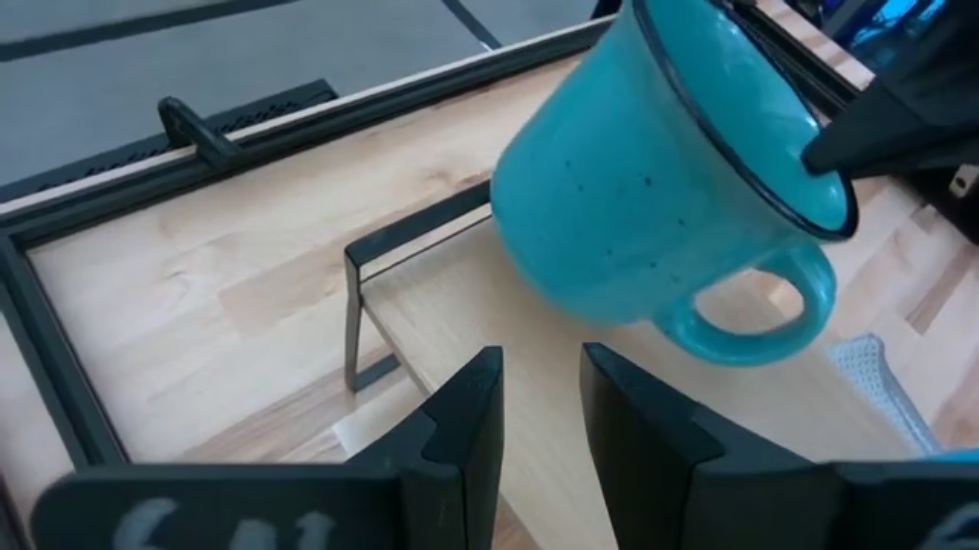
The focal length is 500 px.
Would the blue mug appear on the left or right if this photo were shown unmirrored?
right
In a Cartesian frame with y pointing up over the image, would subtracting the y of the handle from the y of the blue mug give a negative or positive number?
positive
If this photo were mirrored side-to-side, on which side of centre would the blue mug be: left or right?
left
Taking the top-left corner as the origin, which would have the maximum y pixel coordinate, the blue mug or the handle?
the handle
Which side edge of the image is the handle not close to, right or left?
left
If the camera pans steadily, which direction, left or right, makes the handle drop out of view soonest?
left
